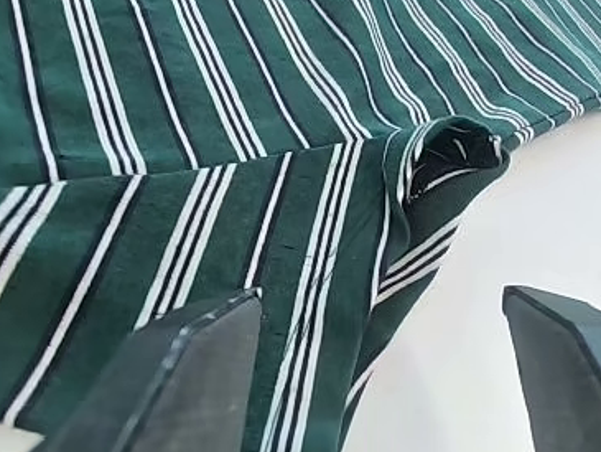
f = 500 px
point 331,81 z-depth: 20.5 centimetres
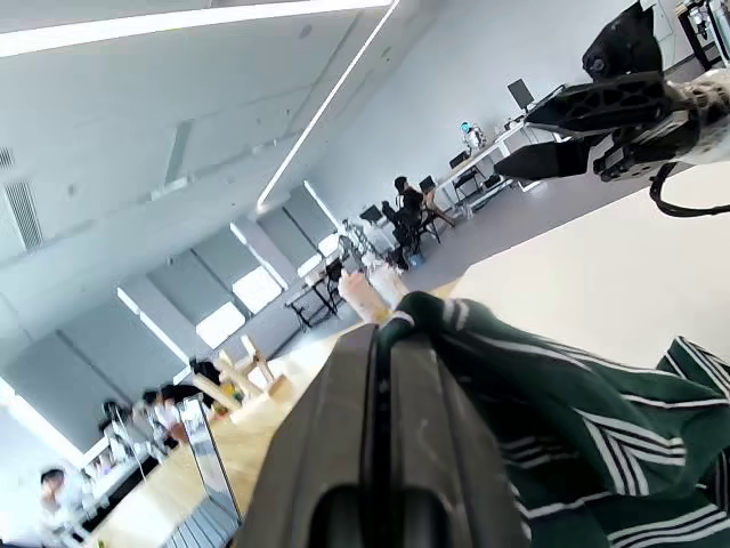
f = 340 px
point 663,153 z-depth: 25.2 centimetres
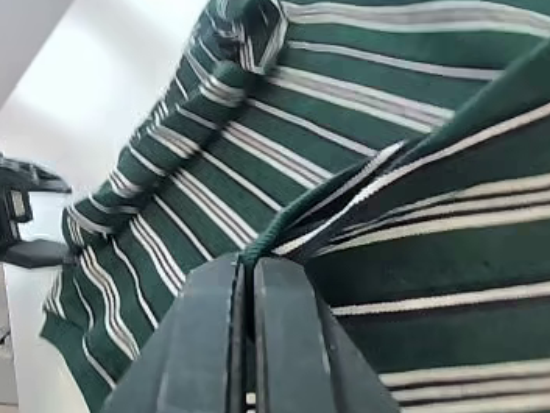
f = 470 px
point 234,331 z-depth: 7.1 centimetres
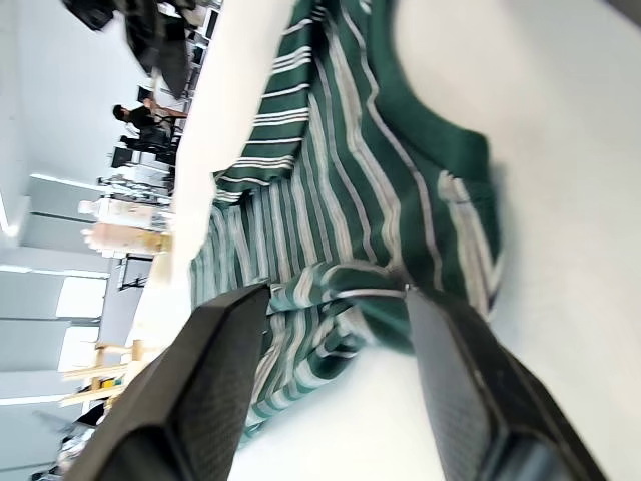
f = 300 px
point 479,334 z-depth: 6.4 centimetres
